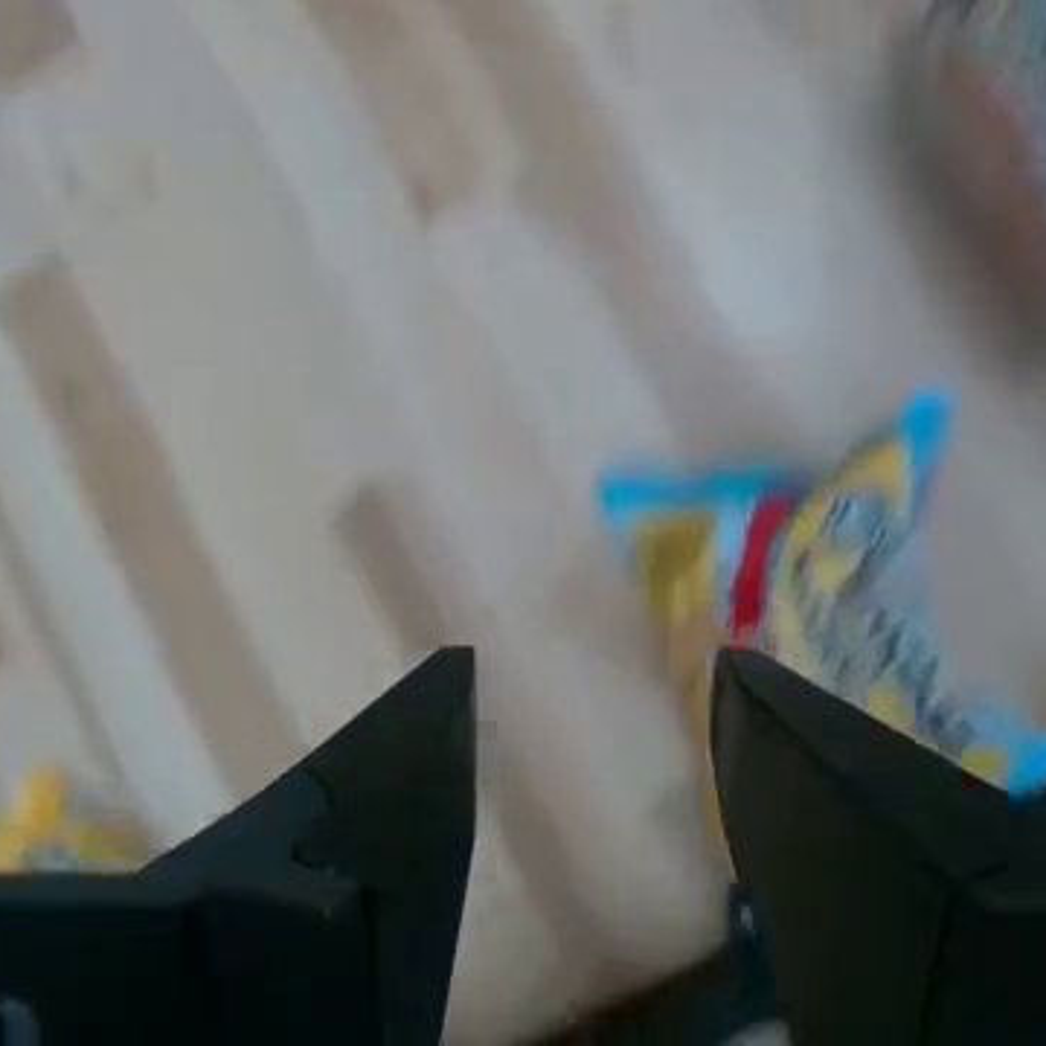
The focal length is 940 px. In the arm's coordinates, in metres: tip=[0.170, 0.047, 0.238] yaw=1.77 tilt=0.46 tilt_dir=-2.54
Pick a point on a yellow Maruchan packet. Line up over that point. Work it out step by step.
Yellow Maruchan packet: pixel (53, 832)
Spot straight below the gripper: (662, 624)
Error right in the image ≈ -0.240 m
Error up in the image ≈ -0.087 m
Image right, in the arm's axes = (cos(yaw), sin(yaw)) = (cos(1.77), sin(1.77)) = (-0.198, 0.980)
Image up, in the arm's axes = (-sin(yaw), cos(yaw)) = (-0.980, -0.198)
Move = error right × image right + error up × image up = -0.240 × (-0.198, 0.980) + (-0.087) × (-0.980, -0.198) = (0.133, -0.218) m
Goal = tip + move = (0.170, 0.047) + (0.133, -0.218) = (0.303, -0.171) m
Length of the move = √(0.133² + (-0.218)²) = 0.255 m
Lined up before the move (within 0.02 m)? 0.255 ≥ 0.02, so no
